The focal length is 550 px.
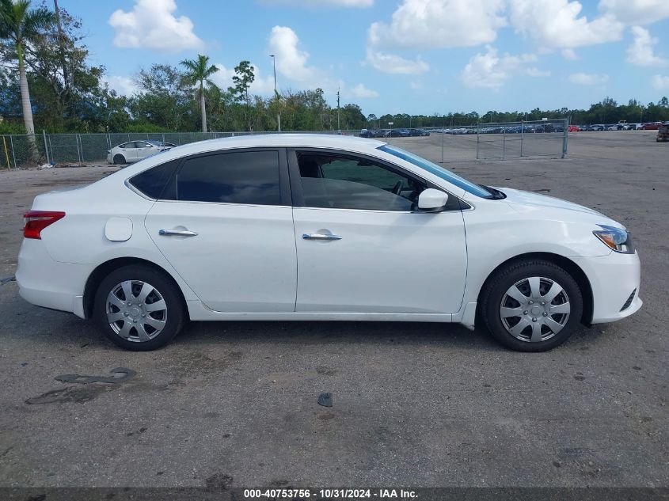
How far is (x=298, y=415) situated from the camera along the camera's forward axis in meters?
3.43

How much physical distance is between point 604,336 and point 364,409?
233 centimetres

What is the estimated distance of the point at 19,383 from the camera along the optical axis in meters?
3.93

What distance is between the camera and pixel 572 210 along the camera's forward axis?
4461 mm

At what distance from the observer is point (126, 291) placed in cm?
430

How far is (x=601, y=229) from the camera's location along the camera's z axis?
4230mm

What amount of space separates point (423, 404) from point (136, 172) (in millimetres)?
2847

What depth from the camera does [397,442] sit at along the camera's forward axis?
10.2ft

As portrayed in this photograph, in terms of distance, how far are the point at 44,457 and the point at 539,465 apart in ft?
8.75

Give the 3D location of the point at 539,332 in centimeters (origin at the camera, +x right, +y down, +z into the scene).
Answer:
(156, 63, 420)

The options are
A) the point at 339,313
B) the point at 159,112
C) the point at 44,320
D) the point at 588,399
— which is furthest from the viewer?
the point at 159,112

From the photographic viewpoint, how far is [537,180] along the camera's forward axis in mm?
17250

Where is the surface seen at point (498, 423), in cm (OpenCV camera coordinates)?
(98, 103, 330)

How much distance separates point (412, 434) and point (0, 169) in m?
33.1

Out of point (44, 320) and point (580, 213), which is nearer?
point (580, 213)

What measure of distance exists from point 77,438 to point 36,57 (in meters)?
43.3

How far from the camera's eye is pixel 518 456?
9.76 ft

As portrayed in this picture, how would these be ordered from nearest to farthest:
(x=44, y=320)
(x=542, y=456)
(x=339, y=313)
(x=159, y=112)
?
(x=542, y=456) < (x=339, y=313) < (x=44, y=320) < (x=159, y=112)

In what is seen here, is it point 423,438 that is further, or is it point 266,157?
point 266,157

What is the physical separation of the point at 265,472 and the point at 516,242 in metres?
2.42

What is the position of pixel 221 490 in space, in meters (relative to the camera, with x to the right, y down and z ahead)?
(-0.56, 1.19, 2.74)

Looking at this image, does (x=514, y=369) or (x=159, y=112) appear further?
(x=159, y=112)

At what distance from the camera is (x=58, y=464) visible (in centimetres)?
296
